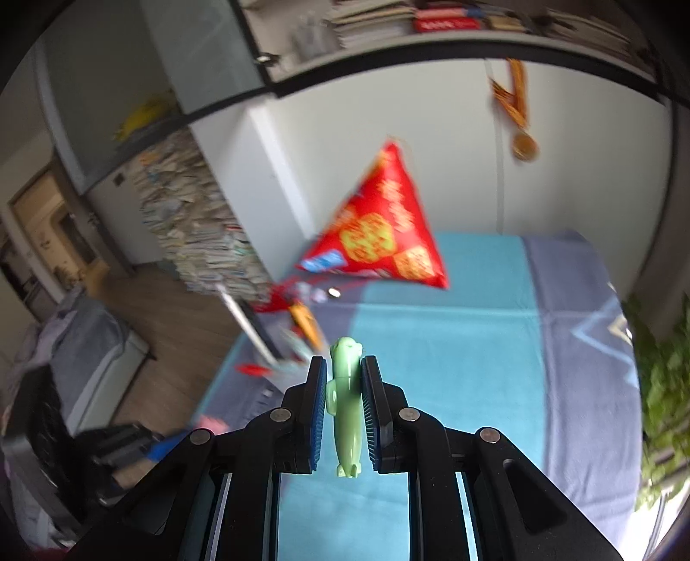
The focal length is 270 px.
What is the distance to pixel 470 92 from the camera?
378 millimetres

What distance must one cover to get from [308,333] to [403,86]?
1.741 ft

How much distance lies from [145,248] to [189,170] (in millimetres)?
1910

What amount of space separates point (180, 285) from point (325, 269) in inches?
72.05

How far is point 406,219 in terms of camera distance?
1.059 feet

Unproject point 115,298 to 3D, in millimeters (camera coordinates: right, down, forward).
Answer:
(-2521, 43, 2152)

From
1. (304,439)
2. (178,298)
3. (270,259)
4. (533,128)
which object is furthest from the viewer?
(178,298)

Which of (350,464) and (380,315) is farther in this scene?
(380,315)

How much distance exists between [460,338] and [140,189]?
1526 mm

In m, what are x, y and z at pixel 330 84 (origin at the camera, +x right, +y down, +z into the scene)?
(-0.028, -0.477, 0.466)

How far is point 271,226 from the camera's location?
30.88 inches

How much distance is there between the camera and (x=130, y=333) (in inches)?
43.29

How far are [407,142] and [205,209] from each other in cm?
83.8

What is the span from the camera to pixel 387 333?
1.109 ft

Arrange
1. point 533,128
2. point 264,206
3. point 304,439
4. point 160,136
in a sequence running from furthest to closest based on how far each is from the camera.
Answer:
1. point 264,206
2. point 533,128
3. point 160,136
4. point 304,439

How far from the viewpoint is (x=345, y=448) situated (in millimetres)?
107

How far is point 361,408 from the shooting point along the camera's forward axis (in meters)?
0.114

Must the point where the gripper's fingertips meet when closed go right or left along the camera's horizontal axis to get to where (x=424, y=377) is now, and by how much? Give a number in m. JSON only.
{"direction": "right", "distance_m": 0.091}

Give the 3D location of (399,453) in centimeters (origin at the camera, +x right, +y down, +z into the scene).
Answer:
(1.7, 4.7, 6.8)

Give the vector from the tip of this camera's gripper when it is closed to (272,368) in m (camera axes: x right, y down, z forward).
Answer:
(-0.062, 0.028, 0.092)

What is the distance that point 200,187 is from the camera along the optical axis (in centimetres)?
87.3

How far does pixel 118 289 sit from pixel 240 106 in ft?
9.794

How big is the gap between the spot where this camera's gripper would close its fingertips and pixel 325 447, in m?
0.179

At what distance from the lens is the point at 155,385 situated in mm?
1099

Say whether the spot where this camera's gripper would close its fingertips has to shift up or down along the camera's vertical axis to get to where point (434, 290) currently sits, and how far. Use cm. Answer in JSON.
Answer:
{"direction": "up", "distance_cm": 4.3}

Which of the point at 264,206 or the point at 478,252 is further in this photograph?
the point at 264,206

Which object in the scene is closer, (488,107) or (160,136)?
(160,136)
